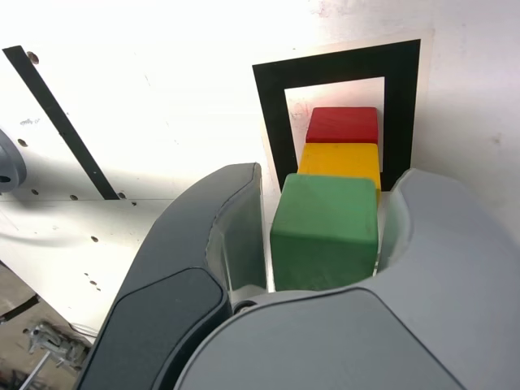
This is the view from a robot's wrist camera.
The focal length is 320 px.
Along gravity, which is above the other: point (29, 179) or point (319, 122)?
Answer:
Point (319, 122) is higher.
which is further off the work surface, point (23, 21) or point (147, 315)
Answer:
It's point (147, 315).
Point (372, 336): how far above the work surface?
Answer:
It's 17.1 centimetres up.
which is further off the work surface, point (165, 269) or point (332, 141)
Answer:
Point (165, 269) is higher.
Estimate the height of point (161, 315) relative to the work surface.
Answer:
It's 17.2 centimetres up.
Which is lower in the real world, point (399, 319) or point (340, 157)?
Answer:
Point (340, 157) is lower.
